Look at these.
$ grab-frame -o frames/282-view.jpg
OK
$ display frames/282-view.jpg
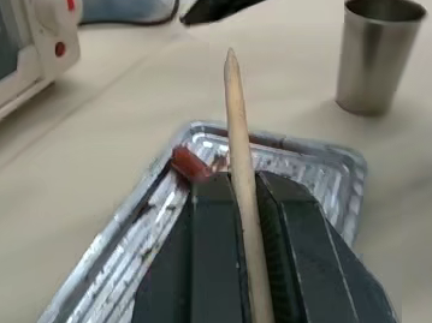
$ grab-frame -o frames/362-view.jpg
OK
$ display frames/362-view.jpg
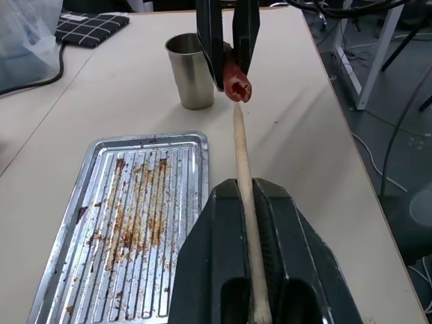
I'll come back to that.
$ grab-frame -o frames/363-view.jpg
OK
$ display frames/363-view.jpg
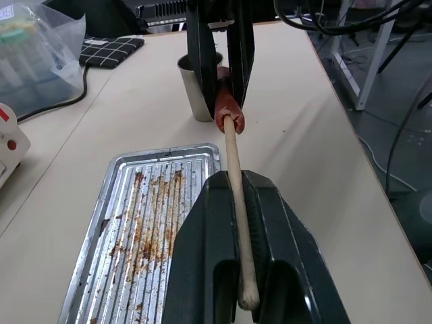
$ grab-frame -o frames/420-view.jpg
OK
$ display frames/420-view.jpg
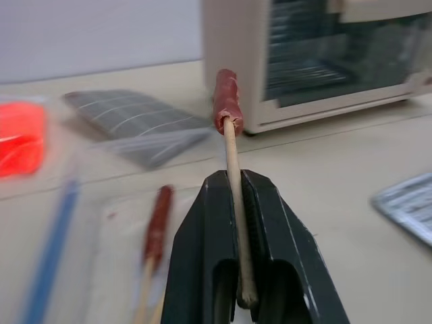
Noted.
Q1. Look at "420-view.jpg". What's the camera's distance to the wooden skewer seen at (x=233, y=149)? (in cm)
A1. 10.3

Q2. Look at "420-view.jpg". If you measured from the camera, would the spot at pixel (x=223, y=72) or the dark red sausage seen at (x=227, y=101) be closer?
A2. dark red sausage seen at (x=227, y=101)

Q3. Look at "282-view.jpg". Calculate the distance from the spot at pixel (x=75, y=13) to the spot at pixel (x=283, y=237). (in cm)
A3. 35.6

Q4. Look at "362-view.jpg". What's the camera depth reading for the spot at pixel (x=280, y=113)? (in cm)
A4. 38.8

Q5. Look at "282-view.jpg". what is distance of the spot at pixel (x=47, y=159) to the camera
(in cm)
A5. 35.4

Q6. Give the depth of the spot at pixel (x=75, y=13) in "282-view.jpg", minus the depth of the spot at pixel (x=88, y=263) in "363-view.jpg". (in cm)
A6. 13.3

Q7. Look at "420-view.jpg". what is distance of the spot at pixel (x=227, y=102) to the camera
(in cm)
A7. 13.5

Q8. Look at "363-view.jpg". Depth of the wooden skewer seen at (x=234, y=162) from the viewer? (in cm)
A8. 9.8

